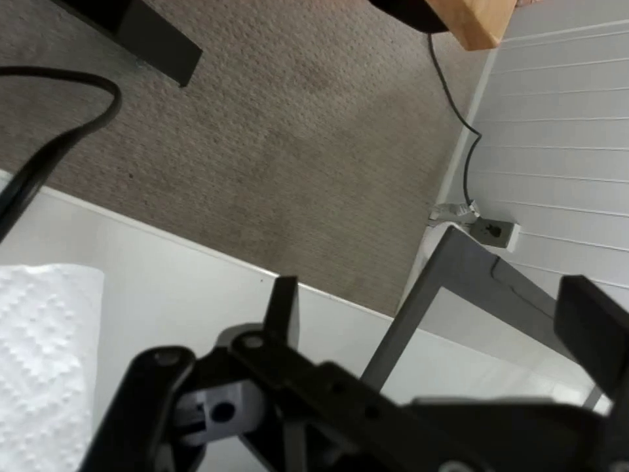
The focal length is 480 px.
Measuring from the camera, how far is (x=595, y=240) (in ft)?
3.553

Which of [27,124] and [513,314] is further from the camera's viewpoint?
[27,124]

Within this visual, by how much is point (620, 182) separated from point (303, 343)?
111.9cm

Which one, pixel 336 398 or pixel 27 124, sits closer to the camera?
pixel 336 398

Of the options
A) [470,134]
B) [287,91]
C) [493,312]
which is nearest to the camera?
[493,312]

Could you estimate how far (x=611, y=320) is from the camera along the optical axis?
4.92 inches

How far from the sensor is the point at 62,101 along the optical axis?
822 millimetres

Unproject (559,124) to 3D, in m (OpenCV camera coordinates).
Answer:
(0.649, -0.294, 1.244)

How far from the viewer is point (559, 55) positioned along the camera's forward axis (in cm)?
131.7

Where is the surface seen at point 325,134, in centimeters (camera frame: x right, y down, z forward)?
(2.8, -24.3, 115.4)

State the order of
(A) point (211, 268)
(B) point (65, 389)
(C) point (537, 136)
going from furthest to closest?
(C) point (537, 136) → (A) point (211, 268) → (B) point (65, 389)

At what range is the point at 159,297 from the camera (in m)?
0.184

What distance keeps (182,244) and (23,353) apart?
2.47 inches

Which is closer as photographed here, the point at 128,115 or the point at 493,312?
the point at 493,312

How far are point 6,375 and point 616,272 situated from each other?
1168mm

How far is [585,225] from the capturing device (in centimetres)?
111.1

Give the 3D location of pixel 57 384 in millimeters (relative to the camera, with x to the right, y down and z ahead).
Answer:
(-73, 43, 141)

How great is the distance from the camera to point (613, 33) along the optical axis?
1221 millimetres

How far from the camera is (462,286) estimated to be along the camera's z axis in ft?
0.713

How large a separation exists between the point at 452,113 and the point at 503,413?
1438 mm

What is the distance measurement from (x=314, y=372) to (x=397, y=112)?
1263 millimetres

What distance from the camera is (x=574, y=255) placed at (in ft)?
3.631

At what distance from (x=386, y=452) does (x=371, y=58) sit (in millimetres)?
1234
